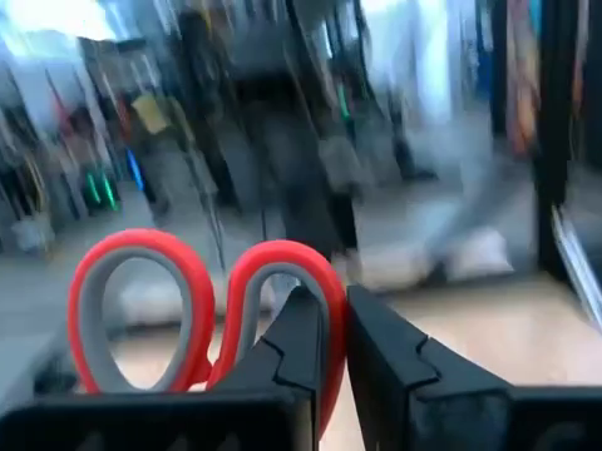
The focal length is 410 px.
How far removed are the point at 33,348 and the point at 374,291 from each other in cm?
229.5

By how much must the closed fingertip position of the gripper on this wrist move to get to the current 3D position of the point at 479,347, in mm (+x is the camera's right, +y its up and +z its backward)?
(214, -132, -397)

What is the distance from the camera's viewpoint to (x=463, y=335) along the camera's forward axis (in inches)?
20.97

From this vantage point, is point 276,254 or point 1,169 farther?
point 1,169

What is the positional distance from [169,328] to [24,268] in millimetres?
3383

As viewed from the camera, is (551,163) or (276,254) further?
(551,163)

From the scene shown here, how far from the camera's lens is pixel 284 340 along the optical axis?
0.073m

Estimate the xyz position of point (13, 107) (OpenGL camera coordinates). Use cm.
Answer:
(-247.1, 101.7, -338.7)

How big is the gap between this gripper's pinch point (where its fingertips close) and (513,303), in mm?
556

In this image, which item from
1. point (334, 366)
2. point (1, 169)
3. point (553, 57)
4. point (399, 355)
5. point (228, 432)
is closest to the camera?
point (228, 432)

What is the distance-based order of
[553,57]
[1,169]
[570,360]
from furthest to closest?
[1,169]
[553,57]
[570,360]

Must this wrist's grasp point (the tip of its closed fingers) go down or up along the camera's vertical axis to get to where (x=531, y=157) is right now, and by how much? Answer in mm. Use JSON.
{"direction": "up", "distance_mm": 118}

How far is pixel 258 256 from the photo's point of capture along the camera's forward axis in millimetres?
107

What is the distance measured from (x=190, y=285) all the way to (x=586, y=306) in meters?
0.607

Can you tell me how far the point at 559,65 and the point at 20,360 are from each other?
2583 mm

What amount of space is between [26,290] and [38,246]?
911mm

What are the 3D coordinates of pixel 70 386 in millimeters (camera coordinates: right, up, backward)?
(-320, -224, -547)

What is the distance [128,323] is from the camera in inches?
26.08

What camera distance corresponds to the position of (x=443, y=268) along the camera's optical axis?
2.202ft

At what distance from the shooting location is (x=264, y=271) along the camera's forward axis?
0.108m

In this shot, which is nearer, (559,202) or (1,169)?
(559,202)

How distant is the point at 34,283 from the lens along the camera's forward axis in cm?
299.4

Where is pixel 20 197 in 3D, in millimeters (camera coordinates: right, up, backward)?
(-2556, 257, -3597)

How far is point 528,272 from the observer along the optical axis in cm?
64.1

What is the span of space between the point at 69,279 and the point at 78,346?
10.918 feet

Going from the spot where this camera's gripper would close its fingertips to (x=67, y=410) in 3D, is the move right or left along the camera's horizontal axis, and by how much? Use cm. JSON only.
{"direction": "left", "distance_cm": 2.7}

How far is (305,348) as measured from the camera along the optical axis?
2.75 inches
